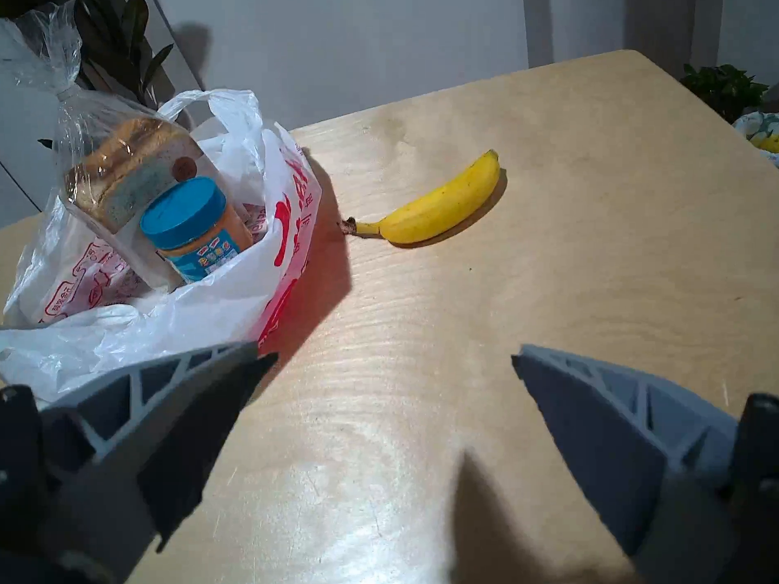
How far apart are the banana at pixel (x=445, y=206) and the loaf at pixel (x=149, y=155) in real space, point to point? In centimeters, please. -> 26.3
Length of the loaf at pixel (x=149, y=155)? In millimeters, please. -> 114
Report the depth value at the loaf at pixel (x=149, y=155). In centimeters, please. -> 33.8
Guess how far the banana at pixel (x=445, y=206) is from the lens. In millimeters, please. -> 329
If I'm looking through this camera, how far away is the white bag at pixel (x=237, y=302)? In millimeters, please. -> 264
